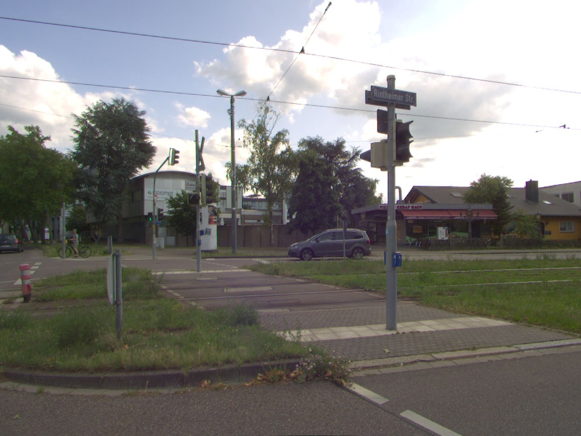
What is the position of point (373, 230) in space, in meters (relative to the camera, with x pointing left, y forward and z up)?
(-8.77, 36.89, -1.27)

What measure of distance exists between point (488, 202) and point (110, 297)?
3719 cm

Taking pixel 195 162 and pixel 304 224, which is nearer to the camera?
pixel 195 162

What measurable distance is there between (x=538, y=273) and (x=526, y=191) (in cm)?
3783

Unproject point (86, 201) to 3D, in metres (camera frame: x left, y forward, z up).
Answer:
(24.07, 44.12, 1.89)

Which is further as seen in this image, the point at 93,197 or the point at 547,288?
the point at 93,197

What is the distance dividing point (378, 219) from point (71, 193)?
36567 mm

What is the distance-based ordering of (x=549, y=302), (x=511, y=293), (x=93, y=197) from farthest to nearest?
1. (x=93, y=197)
2. (x=511, y=293)
3. (x=549, y=302)

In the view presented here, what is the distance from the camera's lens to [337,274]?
1257 centimetres

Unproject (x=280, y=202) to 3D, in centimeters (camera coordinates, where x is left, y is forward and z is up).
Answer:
(87, 3369, 137)

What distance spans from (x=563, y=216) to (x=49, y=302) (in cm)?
4759

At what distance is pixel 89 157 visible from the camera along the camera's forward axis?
44.3 metres

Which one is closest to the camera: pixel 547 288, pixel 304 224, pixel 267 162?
pixel 547 288

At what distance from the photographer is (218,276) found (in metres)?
12.4

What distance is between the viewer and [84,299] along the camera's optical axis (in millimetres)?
8525

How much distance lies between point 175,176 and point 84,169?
34.6 feet

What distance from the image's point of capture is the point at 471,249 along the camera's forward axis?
98.7 ft

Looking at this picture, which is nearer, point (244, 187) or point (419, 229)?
point (244, 187)

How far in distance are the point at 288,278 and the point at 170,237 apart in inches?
1439

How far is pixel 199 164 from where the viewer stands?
1398 centimetres

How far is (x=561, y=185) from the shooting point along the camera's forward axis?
173 feet

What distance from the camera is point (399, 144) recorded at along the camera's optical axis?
4940mm

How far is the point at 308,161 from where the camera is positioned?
103 ft
